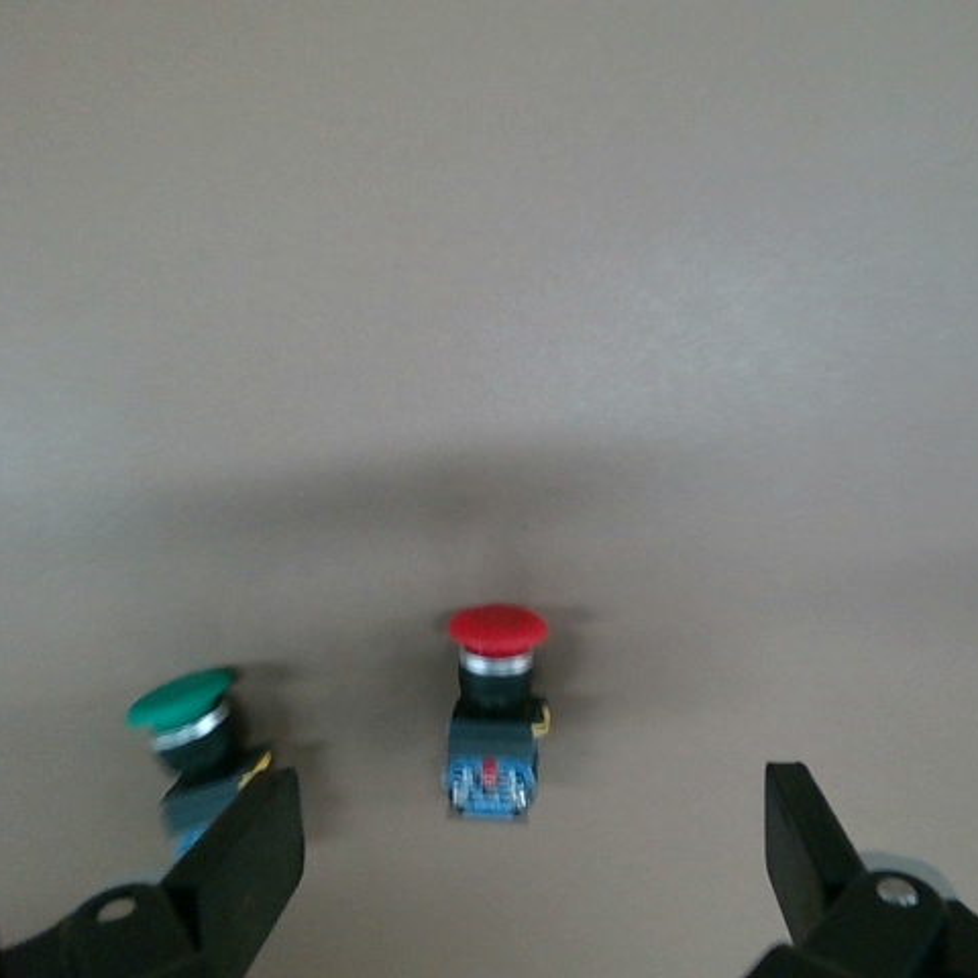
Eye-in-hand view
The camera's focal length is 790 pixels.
the green button seen at (176, 703) lateral position vs fingertips ... 14.5 cm to the left
remaining stroke from the gripper tips to the green button seen at (176, 703) ... 13.5 cm
jaw tip to the red cap seen at (492, 630) distance ... 14.4 cm
